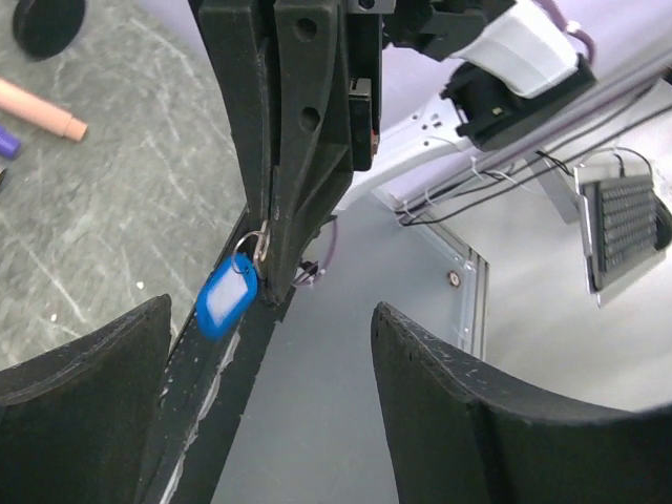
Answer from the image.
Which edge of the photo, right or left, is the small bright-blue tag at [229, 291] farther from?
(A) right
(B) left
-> (A)
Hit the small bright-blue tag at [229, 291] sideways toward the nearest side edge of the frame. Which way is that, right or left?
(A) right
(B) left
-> (B)
